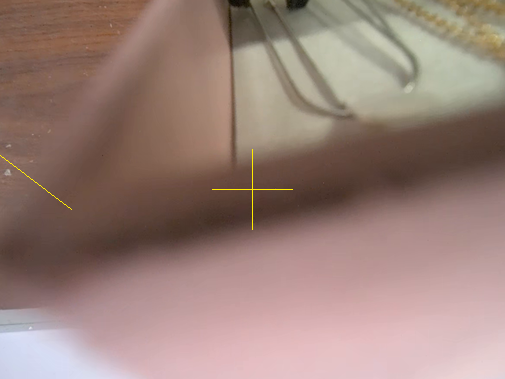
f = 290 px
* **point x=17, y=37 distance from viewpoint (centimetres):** 24.0
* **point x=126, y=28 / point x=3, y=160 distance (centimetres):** 17.4
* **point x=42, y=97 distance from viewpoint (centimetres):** 26.1
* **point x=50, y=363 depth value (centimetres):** 34.4
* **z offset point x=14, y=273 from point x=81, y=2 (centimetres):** 14.0
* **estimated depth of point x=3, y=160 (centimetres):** 29.3
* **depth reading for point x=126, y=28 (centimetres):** 22.9
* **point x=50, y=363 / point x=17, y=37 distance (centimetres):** 30.3
